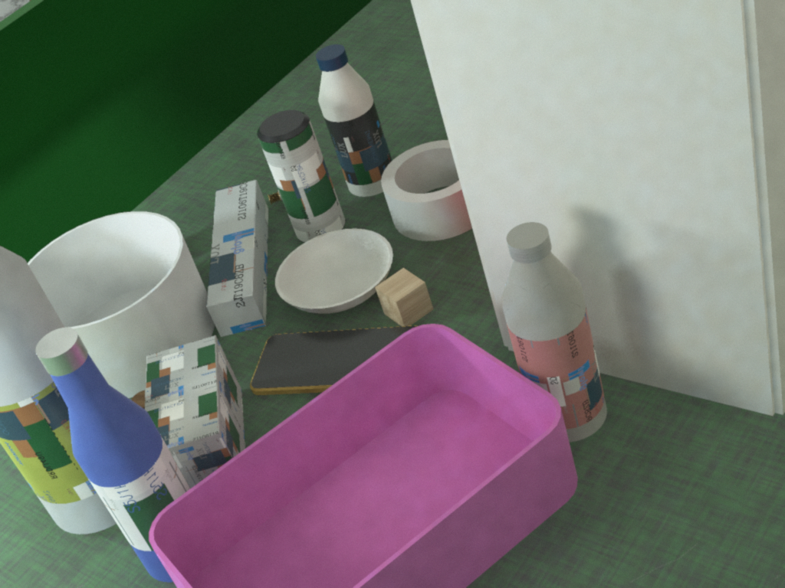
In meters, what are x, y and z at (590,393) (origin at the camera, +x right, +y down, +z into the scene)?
(0.151, 0.076, 0.901)

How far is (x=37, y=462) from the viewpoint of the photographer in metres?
0.93

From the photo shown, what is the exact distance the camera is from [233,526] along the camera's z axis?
91.9 cm

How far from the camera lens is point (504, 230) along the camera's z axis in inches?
36.18

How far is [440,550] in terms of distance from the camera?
81.1 cm

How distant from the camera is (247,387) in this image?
3.513 ft

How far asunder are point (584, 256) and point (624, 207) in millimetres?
68

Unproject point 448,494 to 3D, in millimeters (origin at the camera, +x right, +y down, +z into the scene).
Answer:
(43, 154, 911)

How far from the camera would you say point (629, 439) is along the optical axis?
0.91m

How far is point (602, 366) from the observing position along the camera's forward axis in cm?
96.4

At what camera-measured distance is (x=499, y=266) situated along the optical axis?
95.2 centimetres

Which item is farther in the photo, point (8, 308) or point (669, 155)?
point (8, 308)

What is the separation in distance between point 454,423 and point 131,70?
75.0cm

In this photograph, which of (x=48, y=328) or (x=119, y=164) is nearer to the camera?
(x=48, y=328)

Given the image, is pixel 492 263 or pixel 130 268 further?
pixel 130 268

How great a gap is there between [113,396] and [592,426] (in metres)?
0.36

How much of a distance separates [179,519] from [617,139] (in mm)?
422
